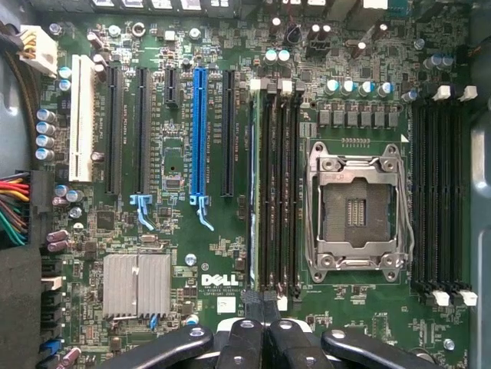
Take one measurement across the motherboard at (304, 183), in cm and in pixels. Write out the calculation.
Physical size ~ 31.1 cm
Edge pixels: (55, 183), (468, 184)
Size in pixels = sqrt((468 - 55)**2 + (184 - 183)**2) = 413 px
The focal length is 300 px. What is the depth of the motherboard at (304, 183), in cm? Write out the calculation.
Depth = focal length * physical size / size in pixels = 300 * 31.1 / 413 = 22.6 cm
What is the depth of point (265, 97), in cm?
22.0
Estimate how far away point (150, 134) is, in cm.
22.2
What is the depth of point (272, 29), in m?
0.222
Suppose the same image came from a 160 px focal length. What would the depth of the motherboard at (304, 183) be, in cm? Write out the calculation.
Depth = focal length * physical size / size in pixels = 160 * 31.1 / 413 = 12.0 cm
